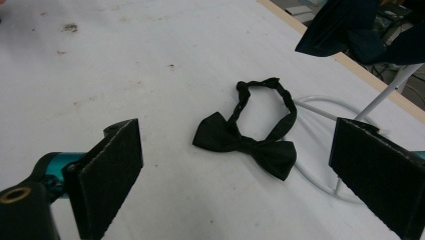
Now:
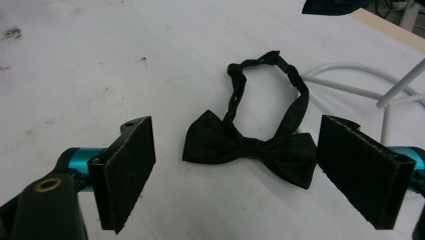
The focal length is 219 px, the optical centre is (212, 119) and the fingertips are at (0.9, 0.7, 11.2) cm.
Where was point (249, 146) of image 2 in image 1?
[245, 142]
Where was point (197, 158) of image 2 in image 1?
[204, 144]
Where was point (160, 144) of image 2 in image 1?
[176, 131]
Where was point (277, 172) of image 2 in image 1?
[263, 165]
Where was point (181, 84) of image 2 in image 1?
[199, 89]
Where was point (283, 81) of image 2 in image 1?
[278, 102]
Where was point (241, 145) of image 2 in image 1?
[239, 140]
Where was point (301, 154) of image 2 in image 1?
[283, 155]
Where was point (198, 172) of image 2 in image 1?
[203, 156]
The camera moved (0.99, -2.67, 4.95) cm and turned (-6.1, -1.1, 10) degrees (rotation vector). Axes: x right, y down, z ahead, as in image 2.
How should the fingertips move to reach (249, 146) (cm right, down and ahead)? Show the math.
In image 1: (245, 142)
Lens distortion: small
With the camera's turn undone = (245, 142) rotated by (6.1, 1.1, -10) degrees = (251, 112)
Disparity in y = 112 - 146 = -34 px
Pixels from centre = 112 - 119 = -7 px
Depth = (focal length × move down - pixels from centre × move ahead) / disparity = (219 × (-2.67) - (-7) × 4.95) / (-34) = (-584.73 - (-34.65)) / (-34) = -550.08 / (-34) = 16.2 cm
Right of the camera = (x - centre x) × depth / focal length = (249 - 212) × 16.2 / 219 = 2.7 cm
Down from the camera = (y - centre y) × depth / focal length = (146 - 119) × 16.2 / 219 = 2.0 cm
Offset = (right, down, depth) - fingertips = (2.7, 2.0, 16.2) - (0.9, 0.7, 11.2) = (1.8, 1.3, 5.0) cm
Between the fingers? no
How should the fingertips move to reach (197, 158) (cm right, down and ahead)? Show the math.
In image 1: (204, 144)
Lens distortion: small
With the camera's turn undone = (204, 144) rotated by (6.1, 1.1, -10) degrees = (211, 121)
Disparity in y = 121 - 158 = -37 px
Pixels from centre = 121 - 119 = 2 px
Depth = (focal length × move down - pixels from centre × move ahead) / disparity = (219 × (-2.67) - 2 × 4.95) / (-37) = (-584.73 - 9.9) / (-37) = -594.63 / (-37) = 16.1 cm
Right of the camera = (x - centre x) × depth / focal length = (197 - 212) × 16.1 / 219 = -1.1 cm
Down from the camera = (y - centre y) × depth / focal length = (158 - 119) × 16.1 / 219 = 2.9 cm
Offset = (right, down, depth) - fingertips = (-1.1, 2.9, 16.1) - (0.9, 0.7, 11.2) = (-2.0, 2.2, 4.9) cm
Between the fingers? no
